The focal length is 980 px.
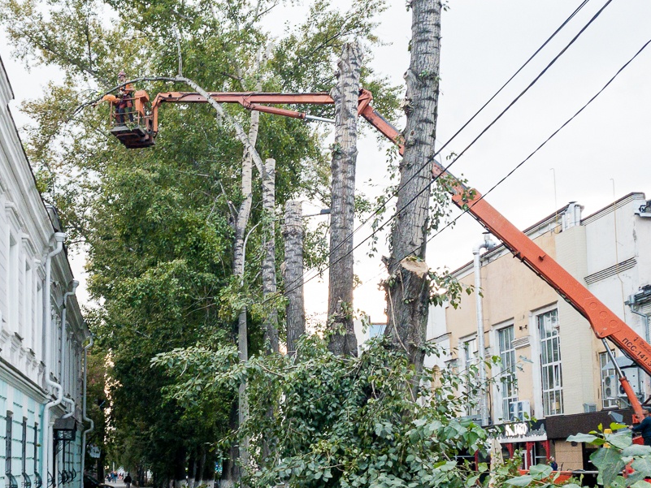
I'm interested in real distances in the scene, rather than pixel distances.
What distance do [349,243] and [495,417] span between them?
28.6 metres

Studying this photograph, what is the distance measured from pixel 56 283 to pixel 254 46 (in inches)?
349

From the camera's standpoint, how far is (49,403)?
23.1 metres

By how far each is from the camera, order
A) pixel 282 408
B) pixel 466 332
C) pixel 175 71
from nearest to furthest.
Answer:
pixel 282 408 < pixel 175 71 < pixel 466 332

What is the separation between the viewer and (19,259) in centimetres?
1889

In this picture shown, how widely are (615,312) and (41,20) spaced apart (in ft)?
64.5

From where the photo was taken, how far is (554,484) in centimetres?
407

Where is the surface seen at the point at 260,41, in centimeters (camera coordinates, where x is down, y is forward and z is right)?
(-577, 2789, -185)

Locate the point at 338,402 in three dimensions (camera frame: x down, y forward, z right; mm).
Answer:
(1769, 11035, 142)

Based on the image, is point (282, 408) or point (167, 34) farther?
point (167, 34)

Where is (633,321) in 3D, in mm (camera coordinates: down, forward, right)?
(2156, 28252, 8569)

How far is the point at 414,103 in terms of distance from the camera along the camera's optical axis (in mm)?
10426

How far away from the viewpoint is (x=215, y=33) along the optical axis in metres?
27.3

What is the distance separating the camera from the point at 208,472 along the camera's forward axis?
3171 cm

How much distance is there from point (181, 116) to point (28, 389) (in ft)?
31.3

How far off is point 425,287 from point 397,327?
518mm

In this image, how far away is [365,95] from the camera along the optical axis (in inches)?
609

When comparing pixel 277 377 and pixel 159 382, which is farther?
pixel 159 382

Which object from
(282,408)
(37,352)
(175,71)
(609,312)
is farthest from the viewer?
(175,71)

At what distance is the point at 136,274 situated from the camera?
86.6 feet

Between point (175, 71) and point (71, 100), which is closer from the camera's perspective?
point (175, 71)

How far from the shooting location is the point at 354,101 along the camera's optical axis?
1338cm

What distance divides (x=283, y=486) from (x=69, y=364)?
23.7 meters
